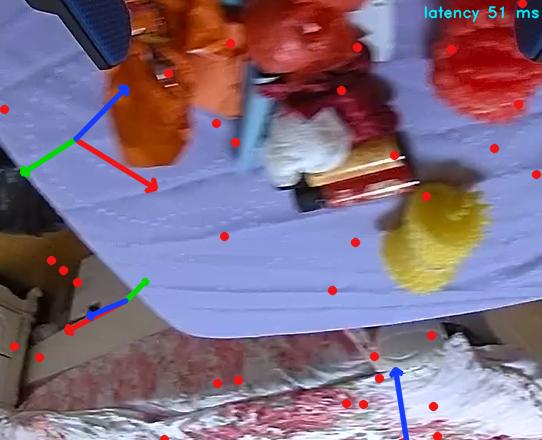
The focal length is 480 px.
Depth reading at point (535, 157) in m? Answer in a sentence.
Seen from the camera, point (535, 157) lies at a depth of 0.256 meters.
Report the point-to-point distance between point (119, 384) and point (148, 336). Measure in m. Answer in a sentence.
The real-world distance between point (119, 384) and point (148, 336) is approximately 0.153 meters.
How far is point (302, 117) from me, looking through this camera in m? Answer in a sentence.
Point (302, 117) lies at roughly 0.196 meters from the camera.
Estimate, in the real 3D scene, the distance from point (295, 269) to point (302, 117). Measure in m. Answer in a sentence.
The actual distance between point (295, 269) and point (302, 117) is close to 0.186 meters.
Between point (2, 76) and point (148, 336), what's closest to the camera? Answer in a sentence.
Of the two, point (2, 76) and point (148, 336), the one nearest the camera is point (2, 76).
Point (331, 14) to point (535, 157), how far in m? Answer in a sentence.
The real-world distance between point (331, 14) and point (535, 157) is approximately 0.177 meters.
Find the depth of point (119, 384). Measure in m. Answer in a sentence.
The camera is separated from point (119, 384) by 1.101 meters.
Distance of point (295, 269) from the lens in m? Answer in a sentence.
The camera's distance to point (295, 269) comes out to 0.364 meters.
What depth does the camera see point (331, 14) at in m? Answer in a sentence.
The distance from the camera to point (331, 14) is 0.153 meters.
